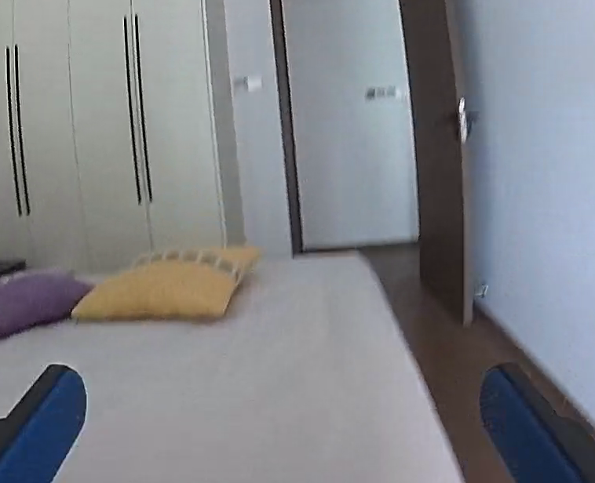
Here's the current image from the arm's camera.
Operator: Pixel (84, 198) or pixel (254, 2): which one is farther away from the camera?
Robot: pixel (254, 2)
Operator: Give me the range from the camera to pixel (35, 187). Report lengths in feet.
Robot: 7.5 ft
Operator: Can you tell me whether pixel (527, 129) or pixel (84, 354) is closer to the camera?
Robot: pixel (84, 354)
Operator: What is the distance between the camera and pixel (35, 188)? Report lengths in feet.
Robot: 7.5 ft
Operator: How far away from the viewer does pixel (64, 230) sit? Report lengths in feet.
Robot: 7.7 ft
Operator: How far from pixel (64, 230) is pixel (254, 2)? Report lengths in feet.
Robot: 6.1 ft
